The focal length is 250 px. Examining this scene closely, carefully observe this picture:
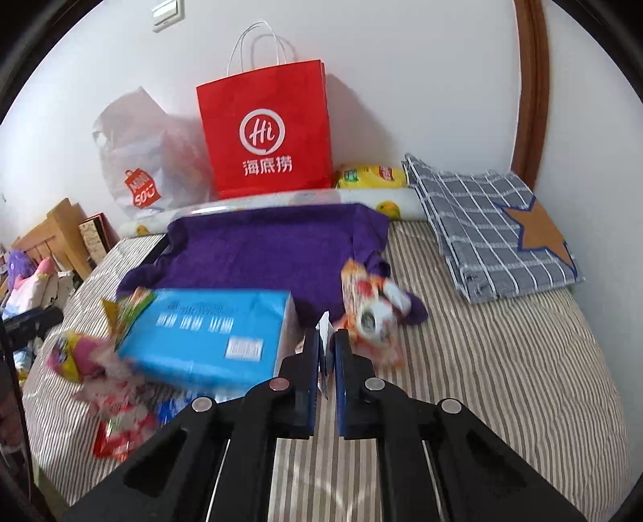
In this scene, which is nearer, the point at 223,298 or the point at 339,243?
the point at 223,298

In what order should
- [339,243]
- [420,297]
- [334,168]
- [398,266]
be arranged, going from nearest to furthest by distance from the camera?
[420,297], [398,266], [339,243], [334,168]

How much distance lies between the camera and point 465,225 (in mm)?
301

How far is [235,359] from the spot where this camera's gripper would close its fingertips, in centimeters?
7.0

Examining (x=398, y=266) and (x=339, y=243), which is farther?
(x=339, y=243)

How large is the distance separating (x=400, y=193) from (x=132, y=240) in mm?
566

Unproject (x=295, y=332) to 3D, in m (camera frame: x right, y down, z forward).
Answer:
(-0.027, 0.052, 0.213)

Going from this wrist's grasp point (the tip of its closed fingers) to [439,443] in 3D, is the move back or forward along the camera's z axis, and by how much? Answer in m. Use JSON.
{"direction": "back", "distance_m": 0.077}

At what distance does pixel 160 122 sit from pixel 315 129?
12.26 inches

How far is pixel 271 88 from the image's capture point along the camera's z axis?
0.308 m

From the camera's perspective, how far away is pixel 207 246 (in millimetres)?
365

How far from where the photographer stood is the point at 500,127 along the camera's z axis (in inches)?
15.33

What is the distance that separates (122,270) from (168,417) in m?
0.345

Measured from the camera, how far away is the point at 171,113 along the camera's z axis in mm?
397

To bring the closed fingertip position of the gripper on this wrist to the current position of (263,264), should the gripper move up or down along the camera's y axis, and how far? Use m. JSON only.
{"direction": "up", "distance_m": 0.048}

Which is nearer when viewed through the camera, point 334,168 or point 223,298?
point 223,298

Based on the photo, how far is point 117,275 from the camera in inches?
13.30

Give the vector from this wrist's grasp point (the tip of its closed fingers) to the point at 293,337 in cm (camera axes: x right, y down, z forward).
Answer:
(-2.9, 1.8, 7.4)

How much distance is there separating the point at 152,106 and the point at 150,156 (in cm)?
11.3

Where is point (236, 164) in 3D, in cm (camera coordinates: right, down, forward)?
(-16.8, -20.1, 40.5)

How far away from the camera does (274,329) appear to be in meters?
0.172

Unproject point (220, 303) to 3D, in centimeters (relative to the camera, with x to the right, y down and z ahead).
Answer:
(-8.7, 2.5, 19.0)

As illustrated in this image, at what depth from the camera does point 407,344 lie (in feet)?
0.714

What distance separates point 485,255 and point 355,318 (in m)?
0.213

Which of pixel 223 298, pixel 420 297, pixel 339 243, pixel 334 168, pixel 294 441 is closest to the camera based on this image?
pixel 294 441

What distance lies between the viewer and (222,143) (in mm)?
376

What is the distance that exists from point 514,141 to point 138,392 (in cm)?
79.6
